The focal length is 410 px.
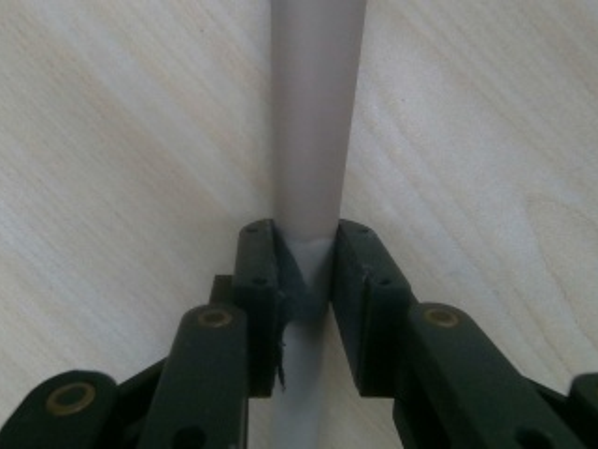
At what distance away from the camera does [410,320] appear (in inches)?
2.83

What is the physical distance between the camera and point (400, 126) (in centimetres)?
11.9

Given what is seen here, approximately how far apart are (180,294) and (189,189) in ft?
0.105

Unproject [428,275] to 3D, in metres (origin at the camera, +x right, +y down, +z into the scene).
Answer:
(0.038, 0.015, 0.125)

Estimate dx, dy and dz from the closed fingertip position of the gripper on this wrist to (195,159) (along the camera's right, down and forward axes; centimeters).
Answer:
(-2.9, -2.5, 0.4)

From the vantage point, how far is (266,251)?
0.085 m

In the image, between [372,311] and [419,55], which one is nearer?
[372,311]

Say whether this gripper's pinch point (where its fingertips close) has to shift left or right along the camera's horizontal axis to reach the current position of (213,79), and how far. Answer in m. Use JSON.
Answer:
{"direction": "left", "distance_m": 0.023}

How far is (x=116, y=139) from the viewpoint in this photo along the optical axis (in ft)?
0.375

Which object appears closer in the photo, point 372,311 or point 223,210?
point 372,311

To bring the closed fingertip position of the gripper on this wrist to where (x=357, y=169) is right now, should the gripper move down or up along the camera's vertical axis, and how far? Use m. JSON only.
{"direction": "up", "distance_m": 0.022}

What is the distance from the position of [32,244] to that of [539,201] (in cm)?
15.1

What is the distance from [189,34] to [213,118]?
0.079 ft

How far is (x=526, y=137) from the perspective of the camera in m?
0.121

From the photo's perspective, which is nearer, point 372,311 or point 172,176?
point 372,311

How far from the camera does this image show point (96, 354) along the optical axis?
122mm

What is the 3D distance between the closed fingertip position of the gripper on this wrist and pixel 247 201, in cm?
2.1

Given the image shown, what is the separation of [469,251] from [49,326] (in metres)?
0.130

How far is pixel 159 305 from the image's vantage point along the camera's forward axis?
0.397ft

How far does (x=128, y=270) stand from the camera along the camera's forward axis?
0.119 m

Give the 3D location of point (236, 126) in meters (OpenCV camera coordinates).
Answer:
(-0.018, -0.028, 0.116)

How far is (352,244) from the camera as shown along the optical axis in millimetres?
88

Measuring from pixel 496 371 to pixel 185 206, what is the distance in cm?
8.8

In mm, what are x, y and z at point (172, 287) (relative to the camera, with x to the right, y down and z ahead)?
(-38, 19, 121)
